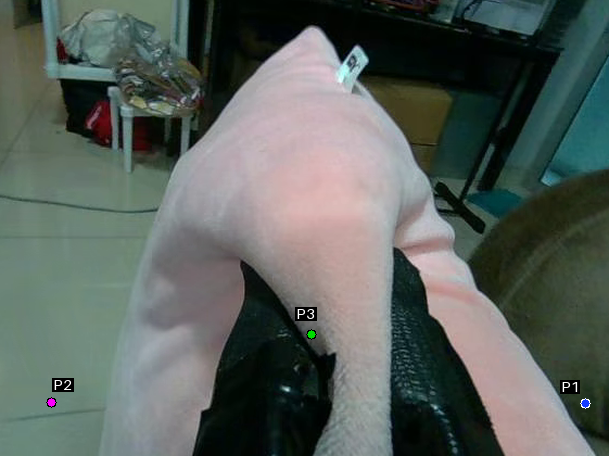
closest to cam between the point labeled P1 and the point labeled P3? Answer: the point labeled P3
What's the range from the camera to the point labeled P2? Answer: 0.82m
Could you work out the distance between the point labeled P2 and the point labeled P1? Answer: 0.85m
